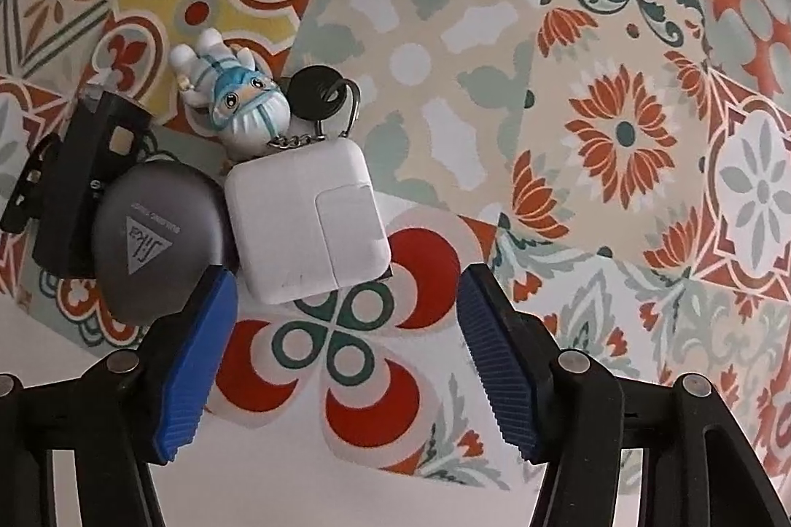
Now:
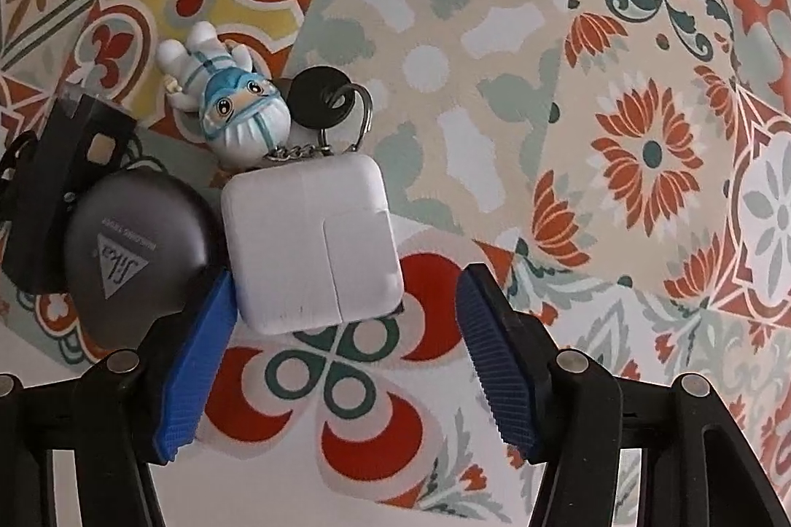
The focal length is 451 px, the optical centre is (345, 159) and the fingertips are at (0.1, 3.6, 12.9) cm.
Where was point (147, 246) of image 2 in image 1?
[171, 229]
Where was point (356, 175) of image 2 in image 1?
[343, 157]
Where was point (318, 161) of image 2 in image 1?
[311, 147]
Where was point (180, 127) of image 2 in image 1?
[191, 123]
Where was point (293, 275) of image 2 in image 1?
[292, 248]
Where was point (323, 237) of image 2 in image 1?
[317, 214]
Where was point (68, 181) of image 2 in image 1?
[93, 172]
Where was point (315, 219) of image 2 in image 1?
[309, 199]
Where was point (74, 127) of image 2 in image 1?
[96, 121]
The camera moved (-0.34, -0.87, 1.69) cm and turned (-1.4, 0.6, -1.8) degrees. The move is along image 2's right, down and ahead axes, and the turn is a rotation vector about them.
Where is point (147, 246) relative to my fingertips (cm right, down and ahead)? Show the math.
Match in image 1: (171, 229)
Lens distortion: too large to triangulate
Estimated depth ≈ 11.5 cm
Right of the camera ≈ -5.5 cm
Down from the camera ≈ 2.4 cm
Offset = (right, down, depth) - fingertips = (-5.5, 2.4, 11.5) - (0.1, 3.6, 12.9) = (-5.6, -1.2, -1.4) cm
Between the fingers? no
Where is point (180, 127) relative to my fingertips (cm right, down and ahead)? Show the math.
Match in image 1: (191, 123)
Lens distortion: too large to triangulate
Estimated depth ≈ 14.8 cm
Right of the camera ≈ -5.7 cm
Down from the camera ≈ -1.1 cm
Offset = (right, down, depth) - fingertips = (-5.7, -1.1, 14.8) - (0.1, 3.6, 12.9) = (-5.8, -4.7, 1.9) cm
Between the fingers? no
